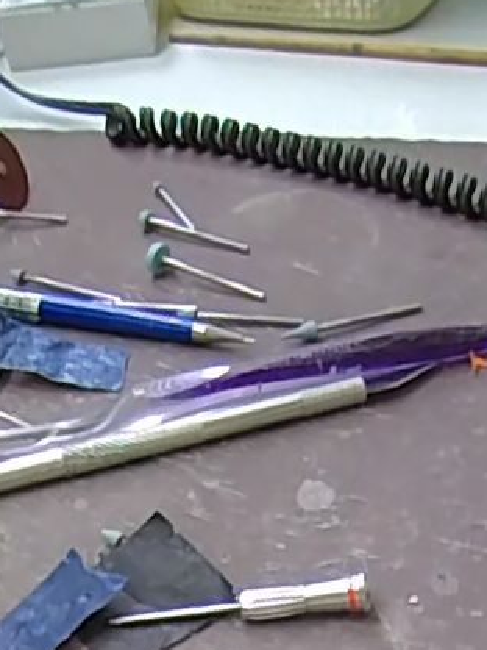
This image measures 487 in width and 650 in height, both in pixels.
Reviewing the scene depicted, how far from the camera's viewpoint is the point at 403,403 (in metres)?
0.265

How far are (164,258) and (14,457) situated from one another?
0.108m

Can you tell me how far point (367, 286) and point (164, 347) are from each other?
0.072 meters

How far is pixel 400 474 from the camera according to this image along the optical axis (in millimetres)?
243

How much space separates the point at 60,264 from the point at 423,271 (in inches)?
5.20

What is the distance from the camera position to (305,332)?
296 millimetres

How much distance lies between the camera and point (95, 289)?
0.331 metres

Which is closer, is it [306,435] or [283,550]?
[283,550]

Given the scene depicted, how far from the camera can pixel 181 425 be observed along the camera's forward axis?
0.256 meters

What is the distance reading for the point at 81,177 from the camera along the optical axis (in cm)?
41.0

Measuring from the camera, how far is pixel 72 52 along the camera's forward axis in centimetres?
52.1

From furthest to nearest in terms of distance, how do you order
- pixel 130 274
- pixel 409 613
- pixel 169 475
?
1. pixel 130 274
2. pixel 169 475
3. pixel 409 613

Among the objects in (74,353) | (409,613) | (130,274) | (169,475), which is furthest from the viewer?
(130,274)

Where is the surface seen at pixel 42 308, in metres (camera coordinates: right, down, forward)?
(-0.066, -0.004, 0.315)

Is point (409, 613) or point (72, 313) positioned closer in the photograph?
point (409, 613)

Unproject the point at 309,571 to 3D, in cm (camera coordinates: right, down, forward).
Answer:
(1.6, 6.0, 21.8)

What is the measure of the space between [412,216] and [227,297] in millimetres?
83

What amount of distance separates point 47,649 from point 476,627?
0.097 meters

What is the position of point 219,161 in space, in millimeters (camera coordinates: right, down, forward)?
(-9, -66, 402)

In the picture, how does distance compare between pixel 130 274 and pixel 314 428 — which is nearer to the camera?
pixel 314 428

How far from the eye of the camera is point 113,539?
229mm

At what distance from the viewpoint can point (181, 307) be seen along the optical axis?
1.028 ft

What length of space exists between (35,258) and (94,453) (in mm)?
126
